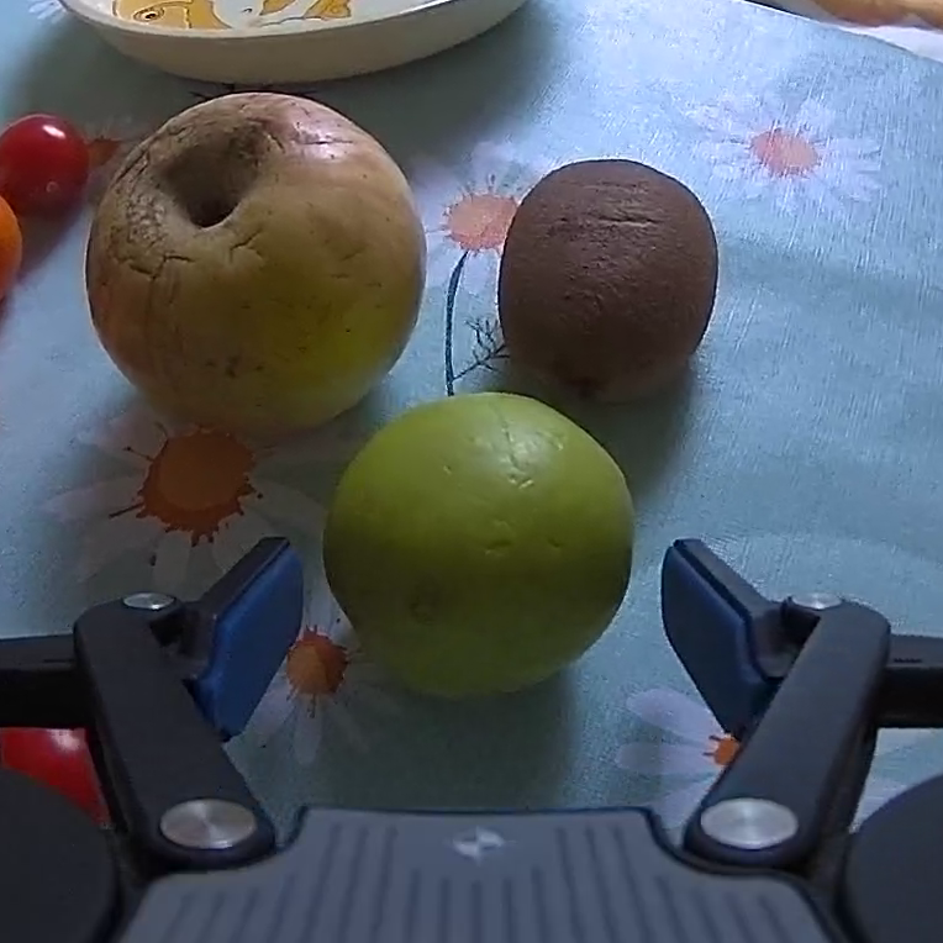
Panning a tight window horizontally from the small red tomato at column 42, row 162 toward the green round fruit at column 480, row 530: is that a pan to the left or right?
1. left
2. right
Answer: 2
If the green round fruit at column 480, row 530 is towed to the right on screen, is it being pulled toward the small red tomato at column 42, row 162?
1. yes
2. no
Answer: 2
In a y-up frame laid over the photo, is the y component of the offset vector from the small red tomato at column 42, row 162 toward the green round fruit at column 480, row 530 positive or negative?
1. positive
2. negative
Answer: 2
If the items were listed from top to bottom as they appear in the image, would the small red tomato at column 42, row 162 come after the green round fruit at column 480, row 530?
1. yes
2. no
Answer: 2
